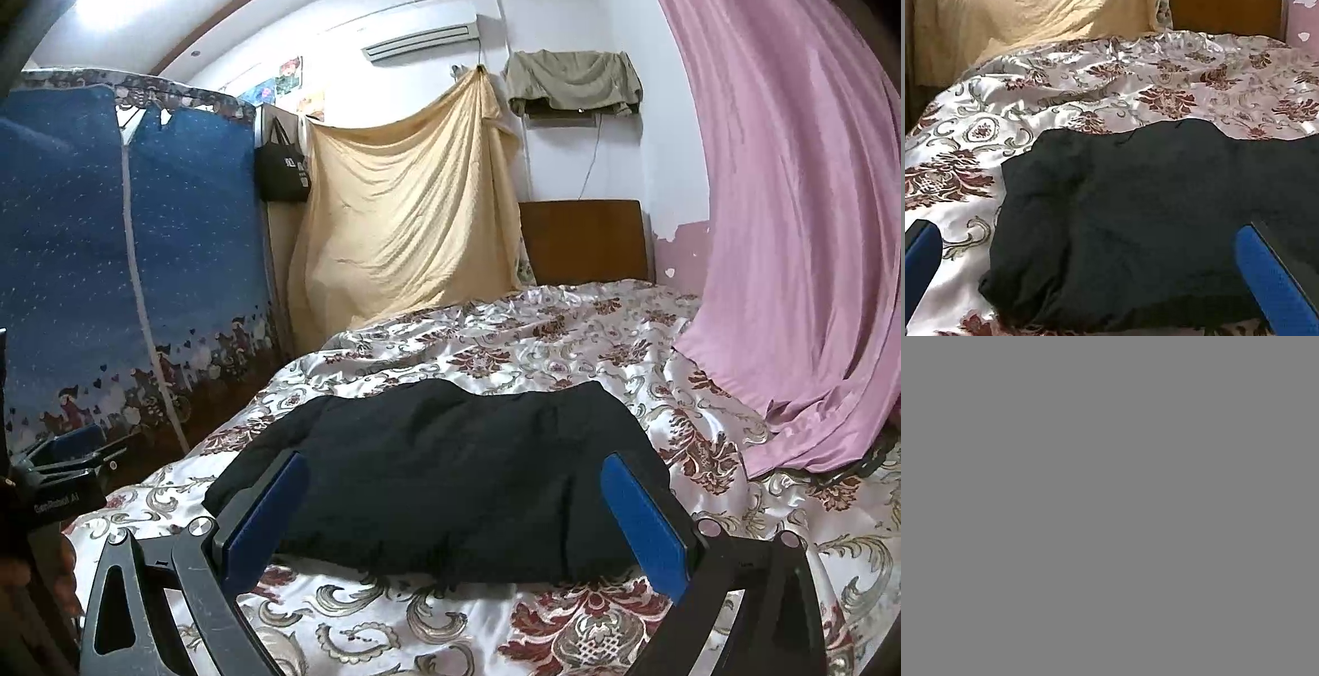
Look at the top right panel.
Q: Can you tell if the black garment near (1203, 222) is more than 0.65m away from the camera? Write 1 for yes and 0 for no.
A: 0
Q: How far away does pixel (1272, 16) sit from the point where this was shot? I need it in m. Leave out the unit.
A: 1.81
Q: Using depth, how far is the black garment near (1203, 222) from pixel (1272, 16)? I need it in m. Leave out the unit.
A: 1.95
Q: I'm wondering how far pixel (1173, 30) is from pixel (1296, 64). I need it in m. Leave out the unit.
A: 0.72
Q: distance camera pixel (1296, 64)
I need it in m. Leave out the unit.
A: 1.32
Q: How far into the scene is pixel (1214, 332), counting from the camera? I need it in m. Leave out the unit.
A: 0.32
